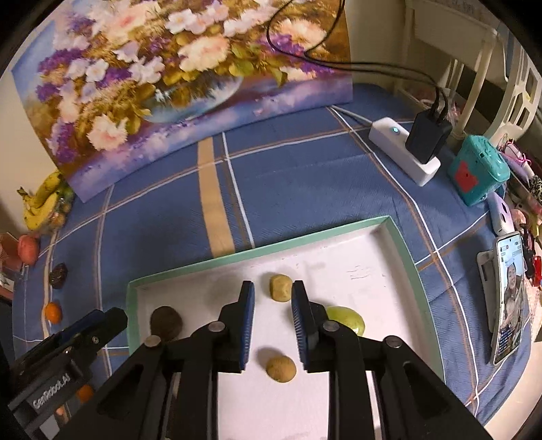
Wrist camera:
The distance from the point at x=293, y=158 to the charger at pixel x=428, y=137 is 18.2 centimeters.
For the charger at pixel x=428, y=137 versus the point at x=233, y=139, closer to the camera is the charger at pixel x=428, y=137.
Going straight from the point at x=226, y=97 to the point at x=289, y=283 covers 28.3 centimeters.
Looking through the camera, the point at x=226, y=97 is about 28.2 centimeters away.
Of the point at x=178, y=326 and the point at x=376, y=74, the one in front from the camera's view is the point at x=178, y=326.
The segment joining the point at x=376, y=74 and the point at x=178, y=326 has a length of 60.6 centimeters.
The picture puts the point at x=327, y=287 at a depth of 18.8 centimeters.
